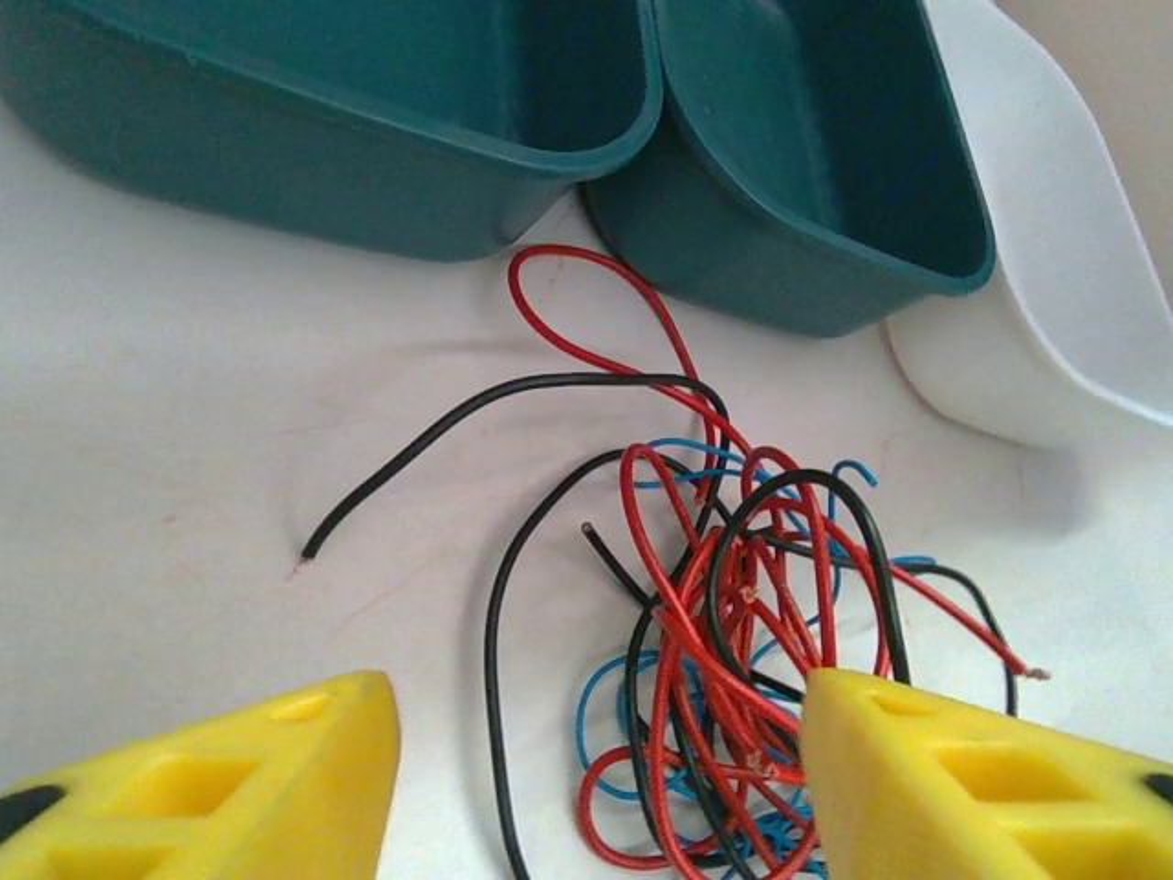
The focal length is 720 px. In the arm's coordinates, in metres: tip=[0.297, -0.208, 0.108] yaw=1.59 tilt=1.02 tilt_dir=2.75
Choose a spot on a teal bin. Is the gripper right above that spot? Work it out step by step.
Teal bin: at (856, 209)
Spot straight below the gripper: (380, 743)
Error right in the image ~ 0.185 m
Error up in the image ~ 0.229 m
Image right, in the arm's axes = (cos(yaw), sin(yaw)) = (cos(1.59), sin(1.59)) = (-0.019, 1.000)
Image up, in the arm's axes = (-sin(yaw), cos(yaw)) = (-1.000, -0.019)
Move = error right * image right + error up * image up = 0.185 * (-0.019, 1.000) + 0.229 * (-1.000, -0.019) = (-0.233, 0.181) m
Goal = tip + move = (0.297, -0.208) + (-0.233, 0.181) = (0.064, -0.027) m
Distance to move = sqrt((-0.233)**2 + 0.181**2) = 0.295 m
Lined up (within 0.02 m)? 0.295 >= 0.02, so no
